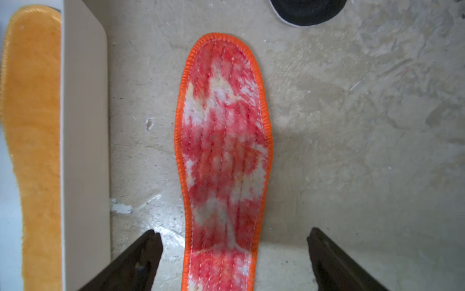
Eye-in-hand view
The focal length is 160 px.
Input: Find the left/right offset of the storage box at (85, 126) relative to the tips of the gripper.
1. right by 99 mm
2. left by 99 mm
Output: 2
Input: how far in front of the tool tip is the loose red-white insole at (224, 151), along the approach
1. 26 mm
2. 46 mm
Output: 2
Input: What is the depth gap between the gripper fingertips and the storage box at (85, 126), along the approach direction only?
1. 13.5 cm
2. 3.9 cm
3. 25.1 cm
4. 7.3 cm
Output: 2
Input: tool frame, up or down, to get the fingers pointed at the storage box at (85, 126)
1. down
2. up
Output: 2
